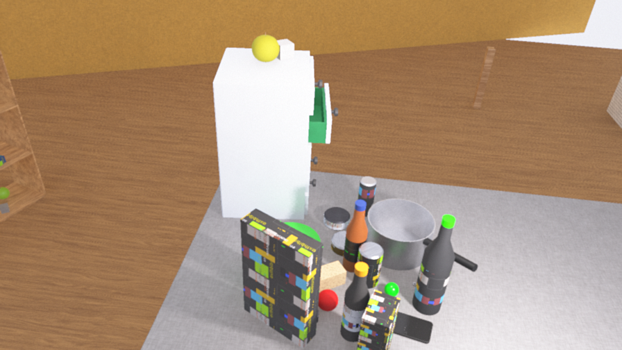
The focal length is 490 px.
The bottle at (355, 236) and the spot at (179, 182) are 5.9 ft apart.
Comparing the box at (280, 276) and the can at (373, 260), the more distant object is the can.
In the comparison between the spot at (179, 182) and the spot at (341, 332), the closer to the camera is the spot at (341, 332).
